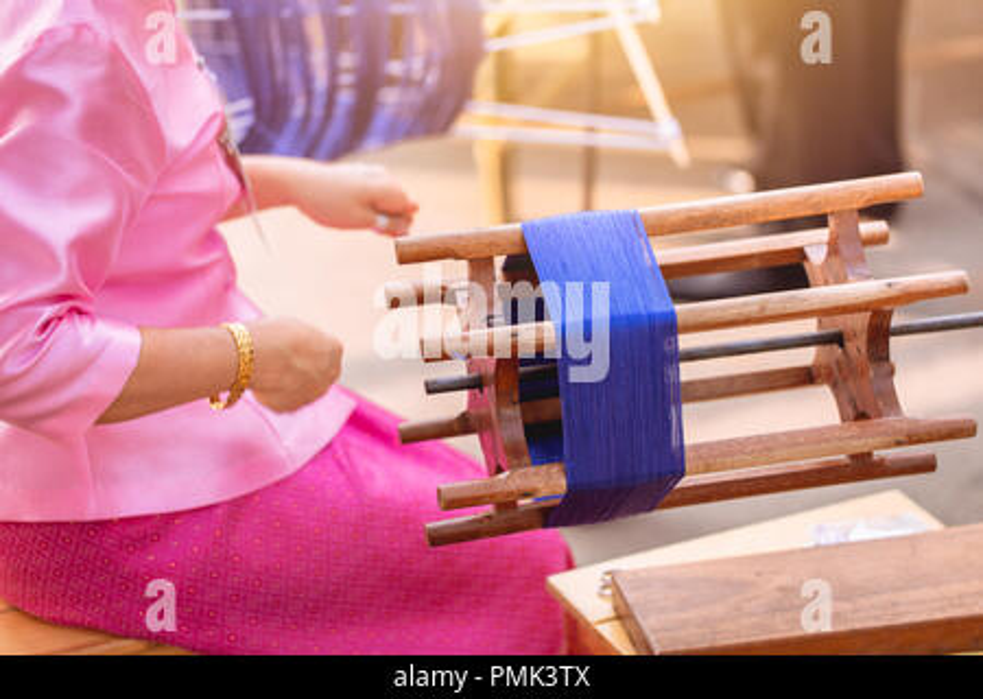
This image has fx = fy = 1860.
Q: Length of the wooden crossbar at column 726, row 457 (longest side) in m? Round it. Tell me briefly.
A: Looks like 0.4 metres.
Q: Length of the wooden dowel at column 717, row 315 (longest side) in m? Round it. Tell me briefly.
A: Looks like 0.4 metres.
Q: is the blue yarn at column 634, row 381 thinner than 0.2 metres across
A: yes
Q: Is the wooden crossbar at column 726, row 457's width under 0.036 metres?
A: yes
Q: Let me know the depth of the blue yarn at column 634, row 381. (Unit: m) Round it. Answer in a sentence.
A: It's roughly 1.3 metres from the lens.
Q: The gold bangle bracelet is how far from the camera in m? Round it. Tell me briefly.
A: 1.4 metres.
